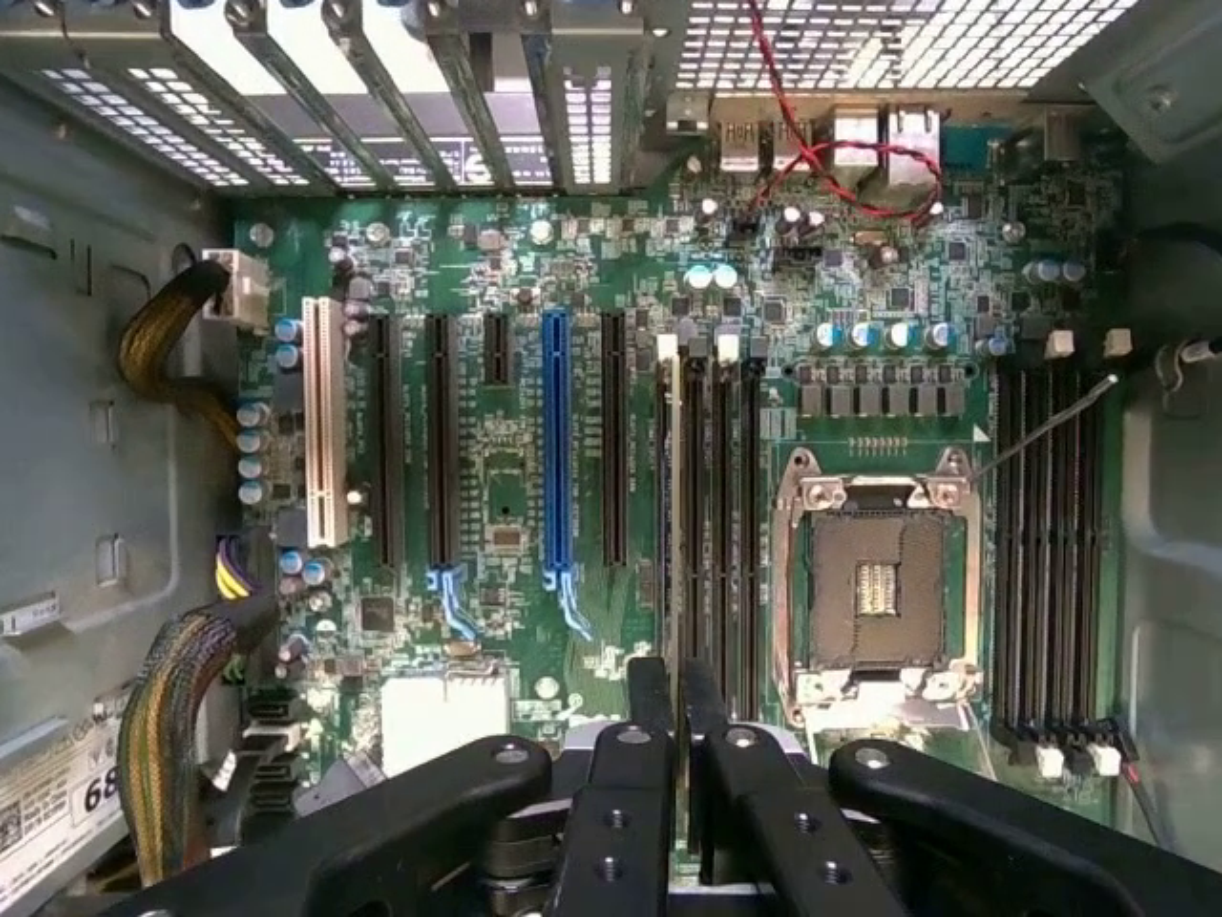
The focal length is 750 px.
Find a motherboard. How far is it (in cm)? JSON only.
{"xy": [562, 438], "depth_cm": 26.1}
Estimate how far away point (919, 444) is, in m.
0.27
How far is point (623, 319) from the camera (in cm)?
25.8
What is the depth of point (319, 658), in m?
0.27
